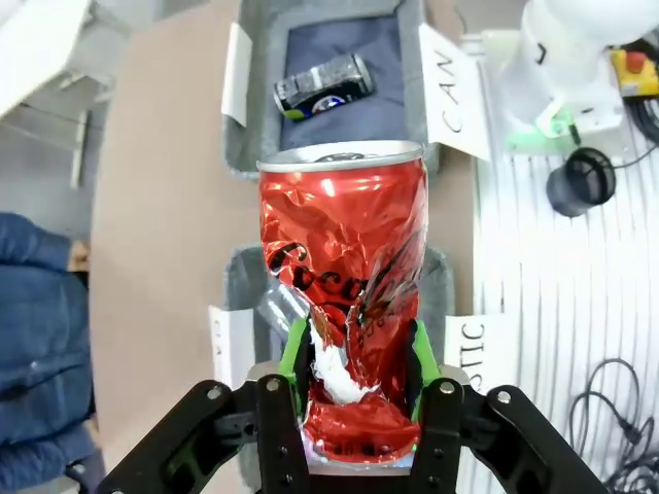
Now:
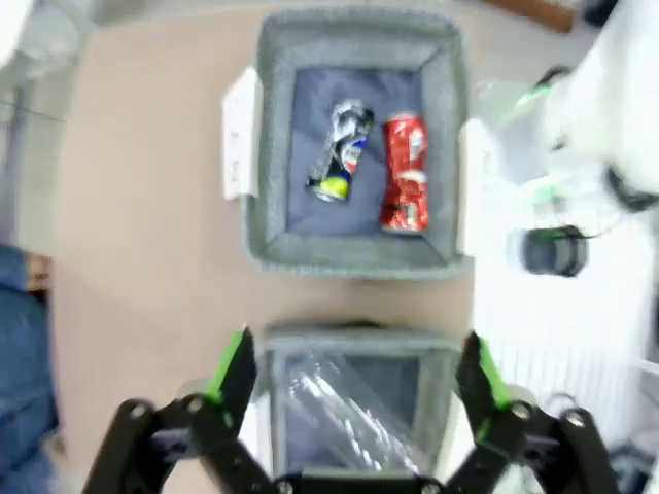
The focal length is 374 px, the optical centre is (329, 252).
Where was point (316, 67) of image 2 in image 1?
[305, 25]
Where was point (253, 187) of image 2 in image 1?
[237, 114]
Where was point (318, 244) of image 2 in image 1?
hidden
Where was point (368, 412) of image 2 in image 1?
hidden
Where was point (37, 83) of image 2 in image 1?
[106, 106]
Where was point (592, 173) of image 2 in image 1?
[605, 96]
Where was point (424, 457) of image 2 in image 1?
hidden
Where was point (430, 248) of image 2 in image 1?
hidden
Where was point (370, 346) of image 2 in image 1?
hidden
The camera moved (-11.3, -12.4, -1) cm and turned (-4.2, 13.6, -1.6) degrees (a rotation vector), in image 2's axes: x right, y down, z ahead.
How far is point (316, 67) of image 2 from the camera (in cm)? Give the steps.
Match in image 1: (305, 25)
Lens distortion: too large to triangulate
Estimated depth ≈ 43.3 cm
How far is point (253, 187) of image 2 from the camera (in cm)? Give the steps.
Match in image 1: (237, 114)
Lens distortion: too large to triangulate
Estimated depth ≈ 35.9 cm
